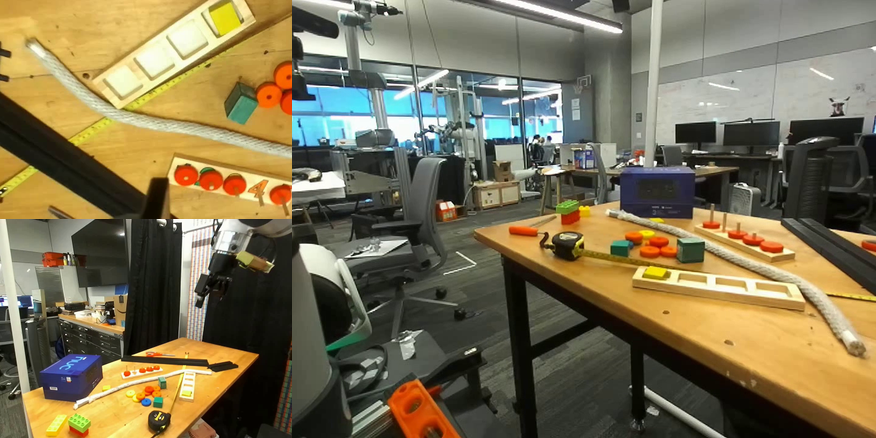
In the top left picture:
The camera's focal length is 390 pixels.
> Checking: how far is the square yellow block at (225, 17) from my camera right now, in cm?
about 46.5 cm
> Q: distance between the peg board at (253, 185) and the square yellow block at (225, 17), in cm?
about 28.6 cm
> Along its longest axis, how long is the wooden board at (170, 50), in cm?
about 21.9 cm
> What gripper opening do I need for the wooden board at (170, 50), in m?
about 0.056 m
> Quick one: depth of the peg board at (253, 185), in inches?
about 25.2 in
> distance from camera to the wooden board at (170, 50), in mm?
about 489 mm
